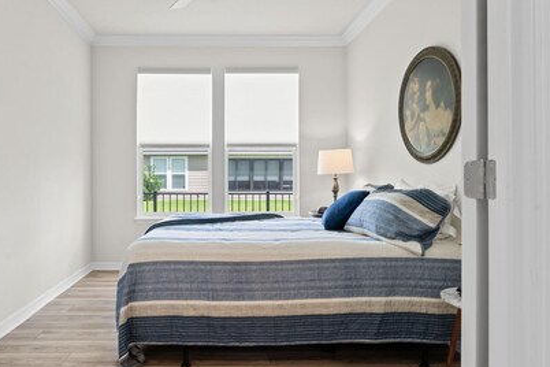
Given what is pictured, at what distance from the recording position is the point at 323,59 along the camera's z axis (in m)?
5.52

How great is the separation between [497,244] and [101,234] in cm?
495

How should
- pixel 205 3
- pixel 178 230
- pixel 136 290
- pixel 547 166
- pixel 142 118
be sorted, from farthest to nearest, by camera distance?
pixel 142 118 → pixel 205 3 → pixel 178 230 → pixel 136 290 → pixel 547 166

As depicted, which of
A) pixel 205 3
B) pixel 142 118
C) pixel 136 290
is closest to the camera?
pixel 136 290

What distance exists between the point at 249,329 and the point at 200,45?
12.5ft

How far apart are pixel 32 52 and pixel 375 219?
9.84 feet

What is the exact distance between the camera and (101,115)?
204 inches

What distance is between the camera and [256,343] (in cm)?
254

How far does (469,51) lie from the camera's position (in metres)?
1.08

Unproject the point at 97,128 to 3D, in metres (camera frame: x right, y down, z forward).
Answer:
(-2.16, -0.68, 5.17)

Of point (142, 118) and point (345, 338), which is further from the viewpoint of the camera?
point (142, 118)

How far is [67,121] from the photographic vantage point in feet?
14.1

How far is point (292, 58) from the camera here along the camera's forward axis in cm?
549

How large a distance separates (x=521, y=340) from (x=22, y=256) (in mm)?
3354

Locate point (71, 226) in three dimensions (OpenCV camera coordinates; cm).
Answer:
(-214, 45, 442)

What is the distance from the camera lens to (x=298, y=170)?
5554mm

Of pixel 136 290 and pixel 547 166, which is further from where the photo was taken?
pixel 136 290

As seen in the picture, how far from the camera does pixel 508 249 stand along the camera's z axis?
36.9 inches

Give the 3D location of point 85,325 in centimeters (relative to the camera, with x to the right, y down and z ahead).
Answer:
(-142, 106, 315)

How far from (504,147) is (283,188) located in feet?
15.2

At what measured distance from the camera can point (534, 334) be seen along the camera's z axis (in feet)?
2.96

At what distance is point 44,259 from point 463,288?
3562 mm

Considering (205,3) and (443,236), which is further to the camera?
(205,3)
